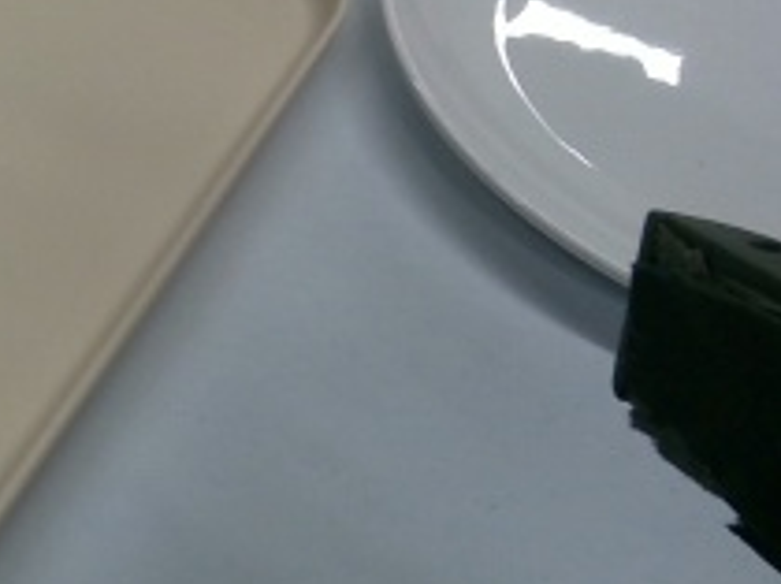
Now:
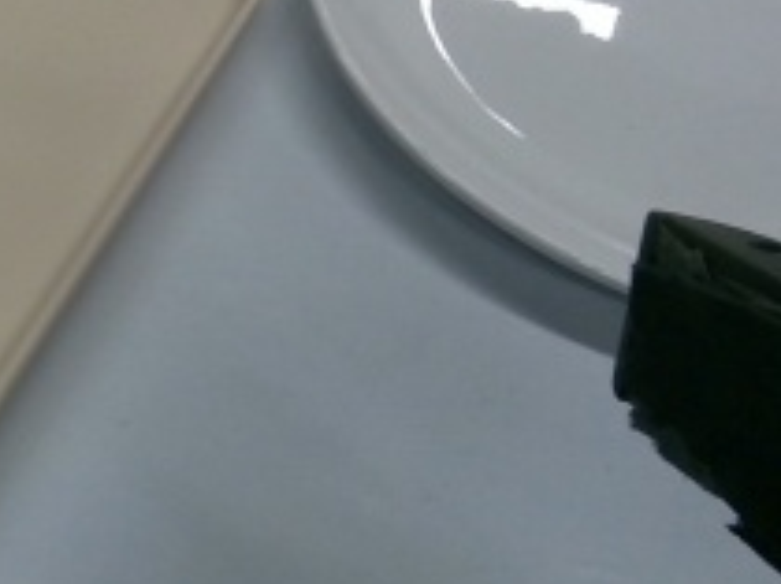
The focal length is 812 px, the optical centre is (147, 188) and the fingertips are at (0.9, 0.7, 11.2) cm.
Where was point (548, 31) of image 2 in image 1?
[615, 69]
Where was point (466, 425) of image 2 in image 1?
[527, 441]
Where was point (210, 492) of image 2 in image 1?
[275, 494]
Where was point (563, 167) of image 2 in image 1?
[630, 199]
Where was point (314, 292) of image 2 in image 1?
[384, 306]
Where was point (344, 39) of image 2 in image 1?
[419, 68]
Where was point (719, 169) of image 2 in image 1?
out of view
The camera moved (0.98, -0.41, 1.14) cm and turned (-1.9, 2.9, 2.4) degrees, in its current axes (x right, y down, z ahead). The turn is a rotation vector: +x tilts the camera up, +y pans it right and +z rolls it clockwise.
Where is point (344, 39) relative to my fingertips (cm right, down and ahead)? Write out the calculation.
Match in image 1: (419, 68)
Lens distortion: small
Corrected for the turn = (419, 68) rotated by (1.9, -2.9, -2.4) degrees = (370, 32)
Shift in x = 370 - 344 = 26 px
Pixels from centre = 370 - 147 = 223 px
Depth = (focal length · move right - pixels from centre · move ahead) / shift = (812 · 0.98 - 223 · 1.14) / 26 = (795.76 - 254.22) / 26 = 541.54 / 26 = 20.8 cm
Right of the camera = (x - centre x) · depth / focal length = (344 - 147) · 20.8 / 812 = 5.0 cm
Down from the camera = (y - centre y) · depth / focal length = (39 - 188) · 20.8 / 812 = -3.8 cm
From the fingertips = (right, down, depth) - fingertips = (5.0, -3.8, 20.8) - (0.9, 0.7, 11.2) = (4.1, -4.5, 9.6) cm
Between the fingers? no
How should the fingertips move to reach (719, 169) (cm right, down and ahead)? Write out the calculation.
Match in image 1: out of view, so can't triangulate
Depth ≈ 20.0 cm
Right of the camera ≈ 14.3 cm
Down from the camera ≈ -0.5 cm
From the fingertips = (right, down, depth) - fingertips = (14.3, -0.5, 20.0) - (0.9, 0.7, 11.2) = (13.4, -1.2, 8.8) cm
Between the fingers? no
